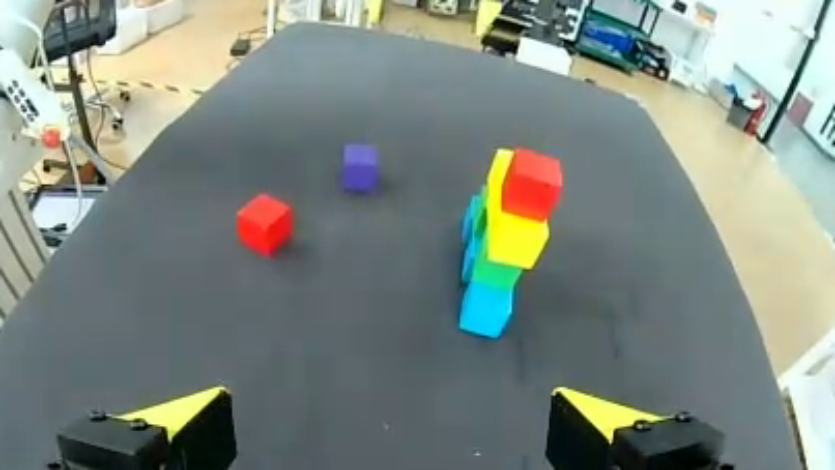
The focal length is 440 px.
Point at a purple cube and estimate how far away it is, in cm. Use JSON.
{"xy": [359, 154], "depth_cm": 38.7}
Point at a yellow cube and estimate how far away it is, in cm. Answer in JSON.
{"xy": [514, 241], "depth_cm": 26.3}
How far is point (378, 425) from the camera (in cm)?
24.6
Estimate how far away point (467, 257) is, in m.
0.340
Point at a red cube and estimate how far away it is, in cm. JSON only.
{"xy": [266, 216], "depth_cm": 31.3}
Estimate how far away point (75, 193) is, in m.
0.869
